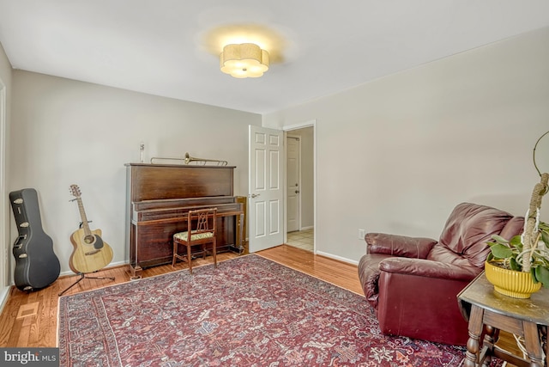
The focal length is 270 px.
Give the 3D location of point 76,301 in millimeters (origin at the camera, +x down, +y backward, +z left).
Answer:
(1094, -2492, 1841)

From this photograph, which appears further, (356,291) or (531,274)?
(356,291)

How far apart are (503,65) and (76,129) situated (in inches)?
178

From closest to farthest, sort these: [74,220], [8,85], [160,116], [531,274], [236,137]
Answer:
[531,274], [8,85], [74,220], [160,116], [236,137]

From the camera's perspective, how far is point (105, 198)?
3.46 metres

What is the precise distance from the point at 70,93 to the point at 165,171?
4.60 feet

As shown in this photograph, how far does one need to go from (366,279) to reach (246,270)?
5.58ft

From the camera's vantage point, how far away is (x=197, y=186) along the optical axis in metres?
4.00

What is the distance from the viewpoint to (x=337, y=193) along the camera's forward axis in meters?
3.76

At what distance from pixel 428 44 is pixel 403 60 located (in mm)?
347

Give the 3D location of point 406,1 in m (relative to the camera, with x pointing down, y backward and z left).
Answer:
(-1.22, -1.80, -0.89)

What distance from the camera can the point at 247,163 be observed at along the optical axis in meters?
4.96

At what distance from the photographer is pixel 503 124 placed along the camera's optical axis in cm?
236

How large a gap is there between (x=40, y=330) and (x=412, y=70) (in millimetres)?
4154

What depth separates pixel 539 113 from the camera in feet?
7.15

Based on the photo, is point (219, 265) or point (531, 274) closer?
point (531, 274)

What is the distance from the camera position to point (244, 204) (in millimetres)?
4605

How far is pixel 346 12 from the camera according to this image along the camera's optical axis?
6.31 feet

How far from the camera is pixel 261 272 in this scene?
3.25m

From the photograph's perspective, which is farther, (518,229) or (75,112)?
(75,112)

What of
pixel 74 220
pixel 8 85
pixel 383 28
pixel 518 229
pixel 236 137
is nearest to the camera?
pixel 518 229

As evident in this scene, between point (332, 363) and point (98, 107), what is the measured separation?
147 inches

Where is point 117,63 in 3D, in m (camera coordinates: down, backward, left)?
(-1.24, -2.76, 1.61)
